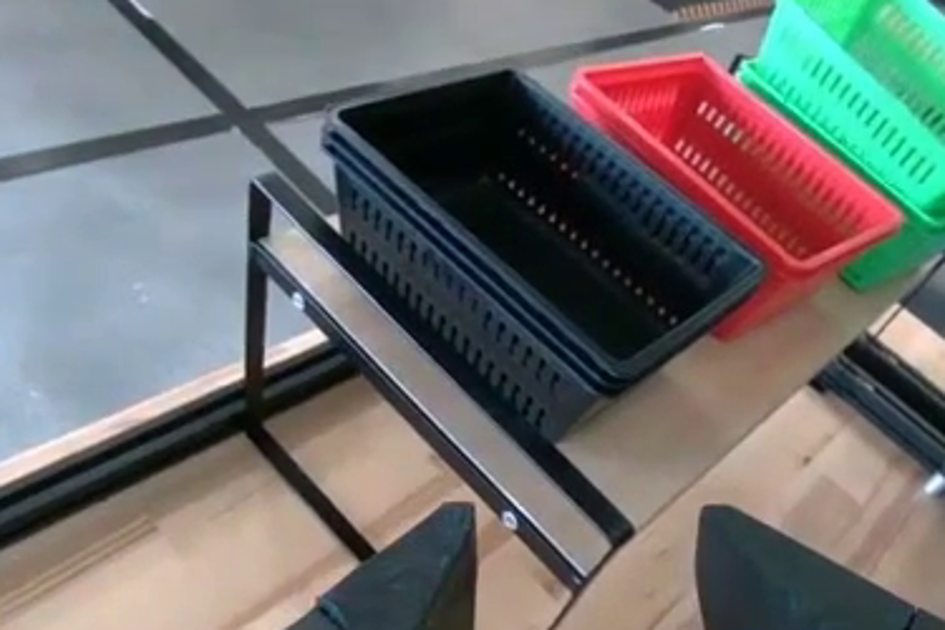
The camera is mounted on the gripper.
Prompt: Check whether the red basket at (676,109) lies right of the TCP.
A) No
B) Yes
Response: B

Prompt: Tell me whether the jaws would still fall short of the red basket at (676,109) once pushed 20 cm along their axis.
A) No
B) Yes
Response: B

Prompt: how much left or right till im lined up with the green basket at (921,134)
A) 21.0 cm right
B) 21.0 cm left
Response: A

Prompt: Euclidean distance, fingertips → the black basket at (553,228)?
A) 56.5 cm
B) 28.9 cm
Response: B

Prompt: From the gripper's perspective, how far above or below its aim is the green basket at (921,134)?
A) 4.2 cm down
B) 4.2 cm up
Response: B

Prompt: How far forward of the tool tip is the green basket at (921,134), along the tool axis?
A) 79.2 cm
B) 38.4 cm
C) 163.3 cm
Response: B

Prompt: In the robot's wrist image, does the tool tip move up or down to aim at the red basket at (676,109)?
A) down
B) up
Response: B

